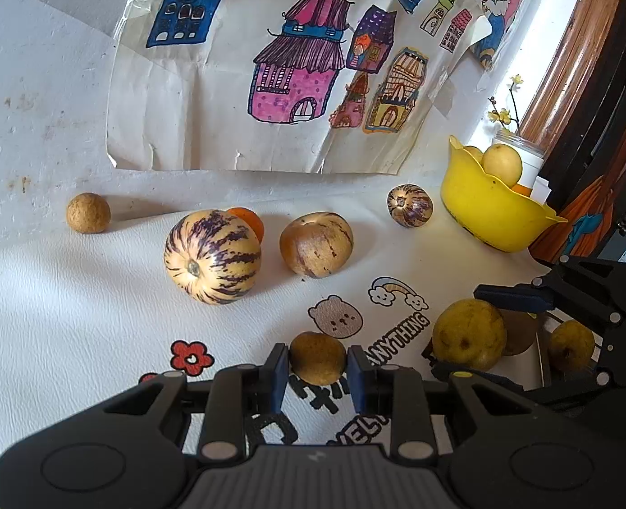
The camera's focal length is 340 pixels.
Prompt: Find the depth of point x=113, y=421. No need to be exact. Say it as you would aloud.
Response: sixty millimetres

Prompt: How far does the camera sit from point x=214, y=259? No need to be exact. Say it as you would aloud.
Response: one hundred fifty-four millimetres

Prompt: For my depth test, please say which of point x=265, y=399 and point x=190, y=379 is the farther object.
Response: point x=190, y=379

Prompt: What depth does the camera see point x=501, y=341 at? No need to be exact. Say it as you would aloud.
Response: one hundred eighty-six millimetres

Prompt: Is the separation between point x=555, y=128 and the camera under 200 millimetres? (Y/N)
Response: N

